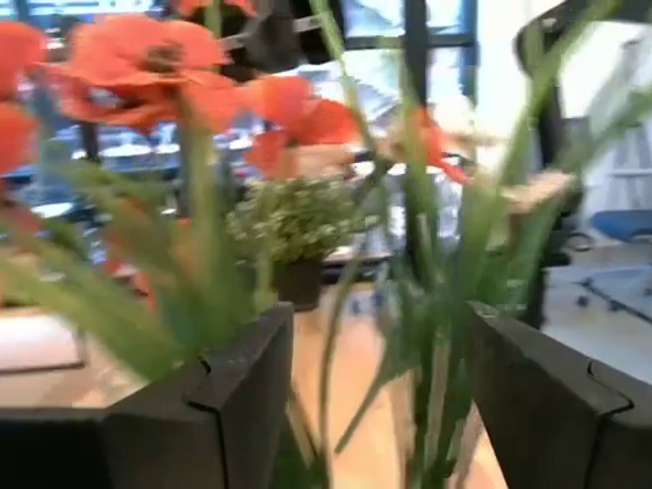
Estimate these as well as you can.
What is the direct line distance between the spot at (322, 414) and the spot at (541, 439) in inches?
Answer: 15.0in
Work out how far the spot at (520, 420) is from the camera's viewpoint. Answer in inches.
Answer: 2.9in
Next, the distance between the spot at (648, 269) and the spot at (42, 359). Answer in inches.
Answer: 126.4in
